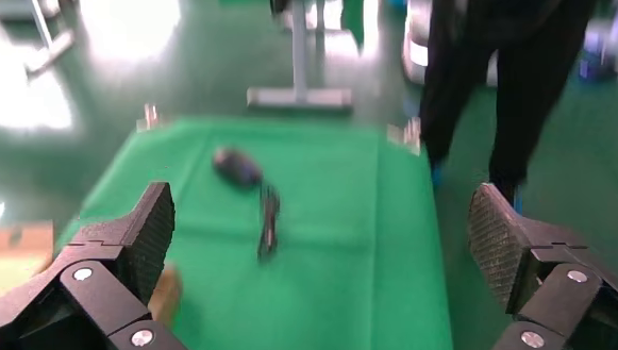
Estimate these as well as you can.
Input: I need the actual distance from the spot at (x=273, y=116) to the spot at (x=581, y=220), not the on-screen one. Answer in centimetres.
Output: 138.7cm
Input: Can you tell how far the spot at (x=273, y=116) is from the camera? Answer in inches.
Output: 90.8in
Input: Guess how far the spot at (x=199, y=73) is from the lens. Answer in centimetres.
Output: 267.1cm
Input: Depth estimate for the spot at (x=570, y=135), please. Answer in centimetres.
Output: 208.8cm
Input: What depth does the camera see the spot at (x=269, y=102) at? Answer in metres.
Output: 2.366m
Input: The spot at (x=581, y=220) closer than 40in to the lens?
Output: no
